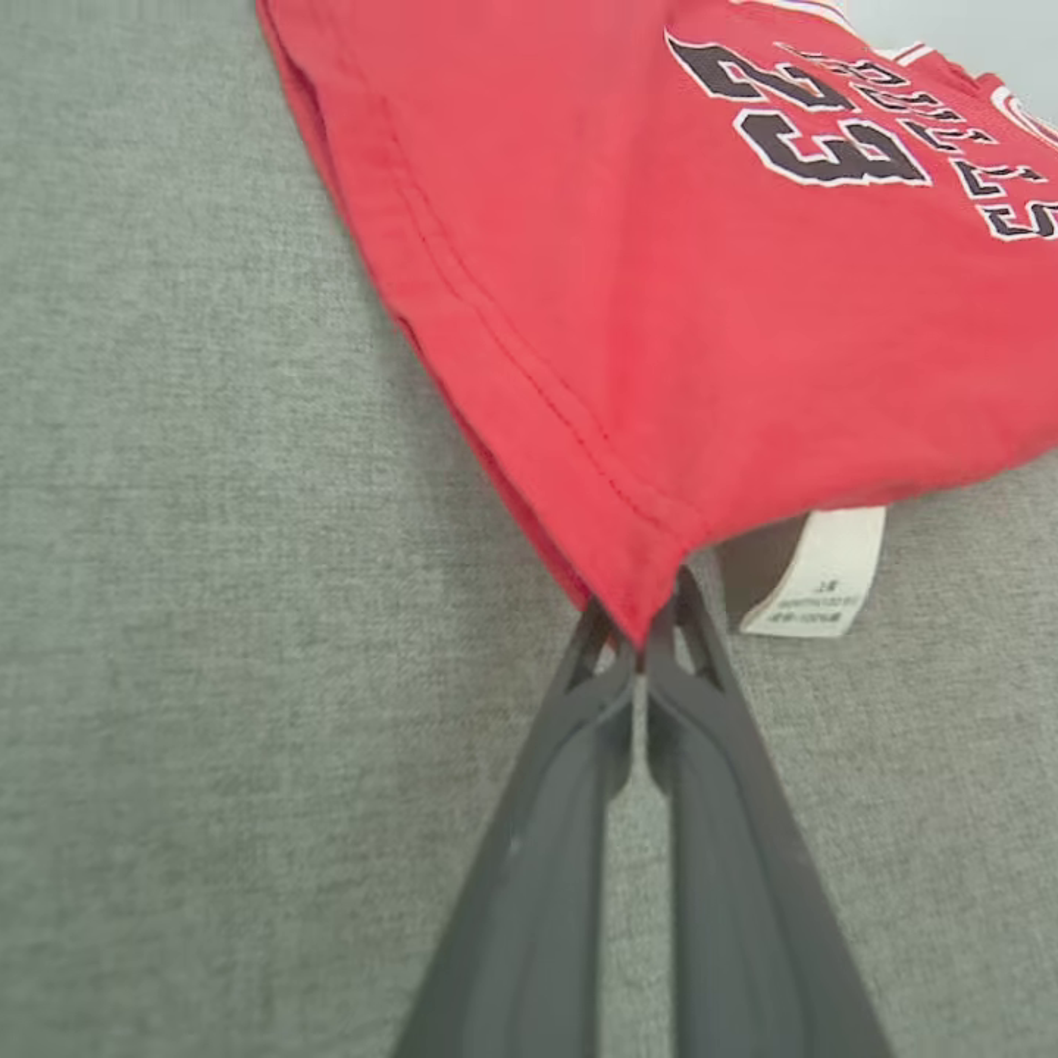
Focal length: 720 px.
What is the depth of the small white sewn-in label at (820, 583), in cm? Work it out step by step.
True size ≈ 3.1 cm
Endpoints: (786, 637), (870, 507)
Size in the image = √((870 − 786)² + (637 − 507)²) = 155 px
Distance from the camera = focal length × true size ÷ size in the image = 720 × 3.1 ÷ 155 = 14.4 cm
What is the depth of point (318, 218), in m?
0.152
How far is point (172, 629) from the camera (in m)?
0.109
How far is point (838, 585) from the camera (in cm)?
14.1
